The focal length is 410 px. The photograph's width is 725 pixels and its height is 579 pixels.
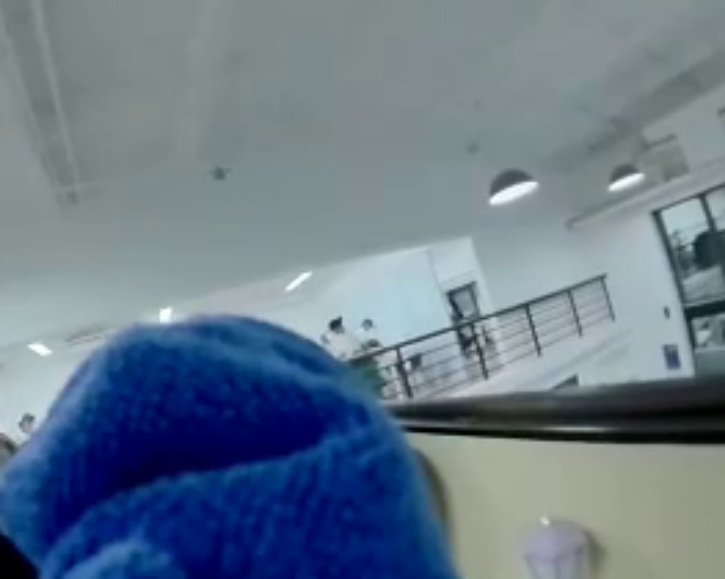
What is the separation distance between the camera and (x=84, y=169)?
316.3 cm

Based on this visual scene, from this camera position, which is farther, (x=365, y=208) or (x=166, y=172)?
(x=365, y=208)

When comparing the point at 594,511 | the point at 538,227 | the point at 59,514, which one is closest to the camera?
the point at 59,514

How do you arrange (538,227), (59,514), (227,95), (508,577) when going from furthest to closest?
(538,227) > (227,95) > (508,577) > (59,514)

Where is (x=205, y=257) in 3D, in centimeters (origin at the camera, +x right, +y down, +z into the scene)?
(-148.9, -33.3, 381.7)

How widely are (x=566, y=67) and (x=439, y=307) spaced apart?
3.256 m

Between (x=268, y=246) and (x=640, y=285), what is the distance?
5328 millimetres

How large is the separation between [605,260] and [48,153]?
6.995m

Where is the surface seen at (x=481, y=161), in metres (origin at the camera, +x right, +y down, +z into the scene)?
(1.501, -1.598, 5.301)

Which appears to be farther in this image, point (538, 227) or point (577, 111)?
point (538, 227)

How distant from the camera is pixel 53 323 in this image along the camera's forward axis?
10.299 ft

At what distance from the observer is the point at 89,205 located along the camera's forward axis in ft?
11.068

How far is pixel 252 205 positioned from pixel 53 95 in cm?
210.6

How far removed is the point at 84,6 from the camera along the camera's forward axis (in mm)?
1897

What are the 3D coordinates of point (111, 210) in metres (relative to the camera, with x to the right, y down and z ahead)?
(-2.313, -0.814, 3.460)

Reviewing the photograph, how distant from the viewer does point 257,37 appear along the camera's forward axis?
2825 millimetres

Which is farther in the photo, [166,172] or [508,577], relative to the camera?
[166,172]

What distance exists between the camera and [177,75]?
9.209 ft

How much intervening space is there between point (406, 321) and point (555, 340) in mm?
2119

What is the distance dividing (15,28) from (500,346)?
228.03 inches

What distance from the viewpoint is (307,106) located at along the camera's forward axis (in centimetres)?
375.1

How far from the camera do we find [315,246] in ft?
14.166

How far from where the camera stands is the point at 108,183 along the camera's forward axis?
3482 millimetres
